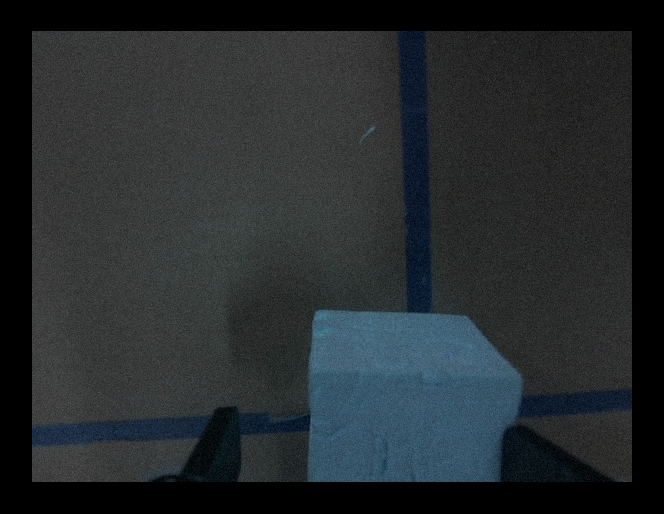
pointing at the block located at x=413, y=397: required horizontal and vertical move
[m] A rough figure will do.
right by 0.01 m, then up by 0.02 m
